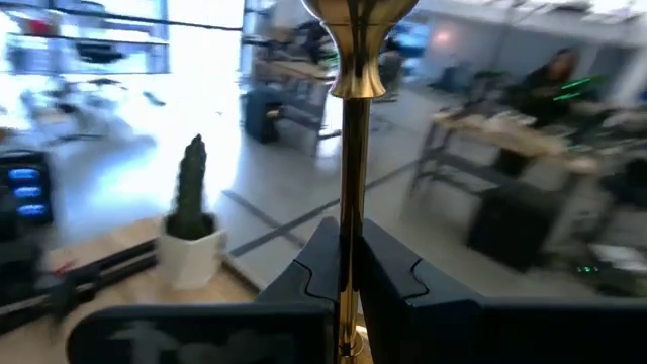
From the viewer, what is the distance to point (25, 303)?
2.012ft

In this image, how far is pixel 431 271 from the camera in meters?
0.07

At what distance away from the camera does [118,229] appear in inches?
33.70

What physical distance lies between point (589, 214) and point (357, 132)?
3.79 metres

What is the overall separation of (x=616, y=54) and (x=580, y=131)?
130.6 centimetres

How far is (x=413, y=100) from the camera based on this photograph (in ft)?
15.45

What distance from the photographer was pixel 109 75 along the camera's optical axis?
13.244 ft

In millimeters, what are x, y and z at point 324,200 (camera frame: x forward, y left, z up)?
(2896, -22, -180)

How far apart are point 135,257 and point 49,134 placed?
2940 mm

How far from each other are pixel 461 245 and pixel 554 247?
2.618 ft

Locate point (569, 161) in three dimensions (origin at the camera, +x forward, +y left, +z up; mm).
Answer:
(2406, -1832, 139)

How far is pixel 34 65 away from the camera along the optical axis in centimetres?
343.0

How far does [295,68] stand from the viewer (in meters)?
3.76

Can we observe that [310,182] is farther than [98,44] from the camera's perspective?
No

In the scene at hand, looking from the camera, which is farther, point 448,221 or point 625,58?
point 625,58

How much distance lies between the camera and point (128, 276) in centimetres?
73.5

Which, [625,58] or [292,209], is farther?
[625,58]
